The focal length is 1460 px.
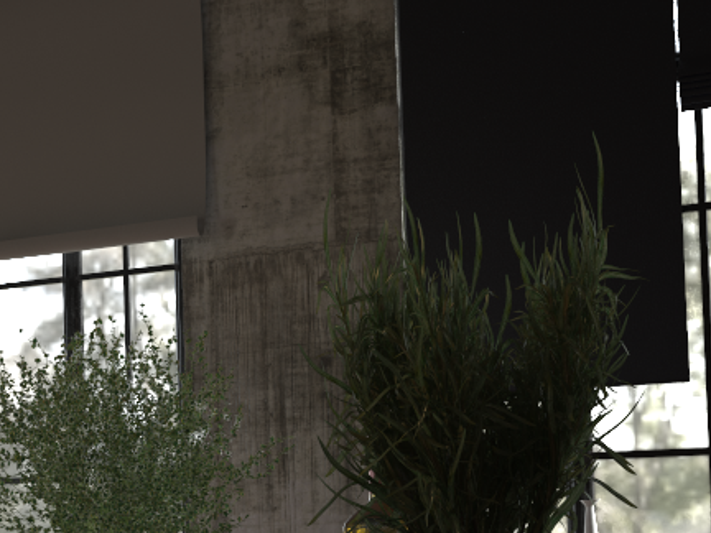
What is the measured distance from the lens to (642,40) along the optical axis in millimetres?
6545

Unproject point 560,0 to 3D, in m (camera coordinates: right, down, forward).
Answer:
(0.88, -1.15, 6.70)

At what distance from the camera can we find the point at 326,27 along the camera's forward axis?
23.2 ft

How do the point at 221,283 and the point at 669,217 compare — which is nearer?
the point at 669,217

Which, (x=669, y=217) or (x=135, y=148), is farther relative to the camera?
(x=135, y=148)

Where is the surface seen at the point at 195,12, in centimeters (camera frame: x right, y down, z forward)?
(-79, -123, 730)

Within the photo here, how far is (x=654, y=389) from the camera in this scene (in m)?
6.39

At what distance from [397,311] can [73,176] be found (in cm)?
679

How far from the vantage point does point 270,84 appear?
7.14 metres

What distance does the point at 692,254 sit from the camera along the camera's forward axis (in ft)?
21.1

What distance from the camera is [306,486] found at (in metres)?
6.79

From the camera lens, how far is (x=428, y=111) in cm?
685

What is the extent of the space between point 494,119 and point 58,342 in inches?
98.9

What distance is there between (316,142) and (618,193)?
4.70 feet

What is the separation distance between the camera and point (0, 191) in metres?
7.60

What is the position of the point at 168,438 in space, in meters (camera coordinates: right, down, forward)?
(-0.13, 0.11, 0.97)

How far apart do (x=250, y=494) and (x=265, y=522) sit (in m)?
0.15

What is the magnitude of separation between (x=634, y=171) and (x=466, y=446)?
5767 millimetres

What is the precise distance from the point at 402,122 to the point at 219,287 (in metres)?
1.16

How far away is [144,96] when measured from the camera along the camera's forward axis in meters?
7.35
